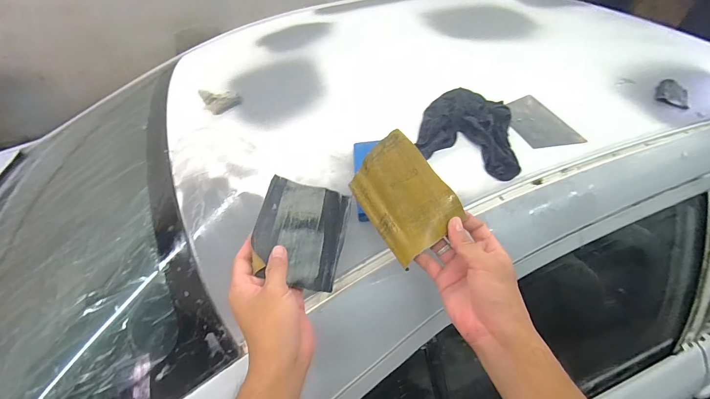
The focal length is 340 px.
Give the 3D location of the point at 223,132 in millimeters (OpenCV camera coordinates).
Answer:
(-263, -134, 677)

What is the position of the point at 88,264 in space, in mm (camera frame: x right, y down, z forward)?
(-456, 111, 579)

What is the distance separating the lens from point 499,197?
0.518 meters

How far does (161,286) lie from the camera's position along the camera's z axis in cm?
51.0

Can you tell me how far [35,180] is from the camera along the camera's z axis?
1074 mm

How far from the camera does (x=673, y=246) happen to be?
654 millimetres

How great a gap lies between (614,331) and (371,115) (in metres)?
0.790

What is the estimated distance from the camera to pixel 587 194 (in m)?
0.506

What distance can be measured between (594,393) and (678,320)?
238mm

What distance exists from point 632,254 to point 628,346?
23.5 centimetres

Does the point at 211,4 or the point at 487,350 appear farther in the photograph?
the point at 211,4

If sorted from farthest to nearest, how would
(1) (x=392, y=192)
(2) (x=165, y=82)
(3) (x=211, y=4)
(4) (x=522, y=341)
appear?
(3) (x=211, y=4) → (2) (x=165, y=82) → (1) (x=392, y=192) → (4) (x=522, y=341)

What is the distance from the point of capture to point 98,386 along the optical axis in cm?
46.1

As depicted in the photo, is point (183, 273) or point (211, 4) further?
point (211, 4)

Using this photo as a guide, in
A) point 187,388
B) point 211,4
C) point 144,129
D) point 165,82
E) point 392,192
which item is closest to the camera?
point 392,192

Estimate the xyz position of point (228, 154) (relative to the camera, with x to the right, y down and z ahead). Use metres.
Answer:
(-0.235, -0.084, 0.626)

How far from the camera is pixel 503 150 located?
0.536m

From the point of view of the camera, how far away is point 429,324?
0.454 m

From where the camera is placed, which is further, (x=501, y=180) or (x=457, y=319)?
(x=501, y=180)

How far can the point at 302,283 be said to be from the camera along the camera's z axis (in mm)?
380

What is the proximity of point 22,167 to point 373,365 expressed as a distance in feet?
4.143

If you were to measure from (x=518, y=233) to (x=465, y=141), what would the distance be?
0.583 ft

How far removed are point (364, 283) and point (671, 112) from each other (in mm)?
670
